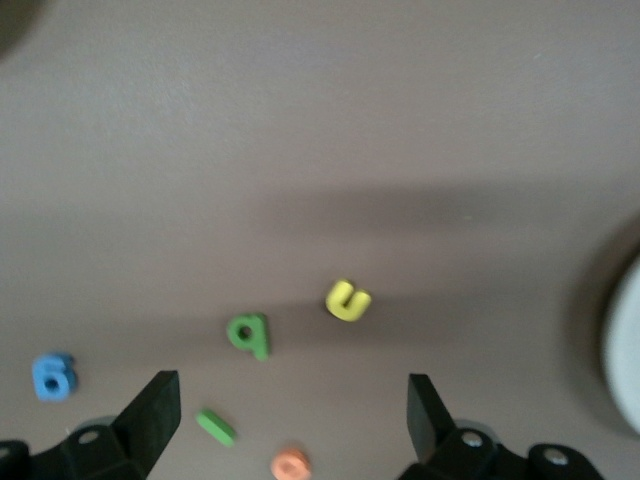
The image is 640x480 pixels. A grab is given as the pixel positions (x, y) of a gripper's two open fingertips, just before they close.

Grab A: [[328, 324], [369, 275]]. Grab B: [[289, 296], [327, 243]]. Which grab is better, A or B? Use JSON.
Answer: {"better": "A", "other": "misses"}

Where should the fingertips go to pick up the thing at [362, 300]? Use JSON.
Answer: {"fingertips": [[317, 282], [374, 316]]}

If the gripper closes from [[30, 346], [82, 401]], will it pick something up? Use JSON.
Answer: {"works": true}

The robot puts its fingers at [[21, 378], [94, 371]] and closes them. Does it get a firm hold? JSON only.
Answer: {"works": true}

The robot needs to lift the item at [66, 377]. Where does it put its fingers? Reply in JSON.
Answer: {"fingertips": [[27, 373], [89, 373]]}

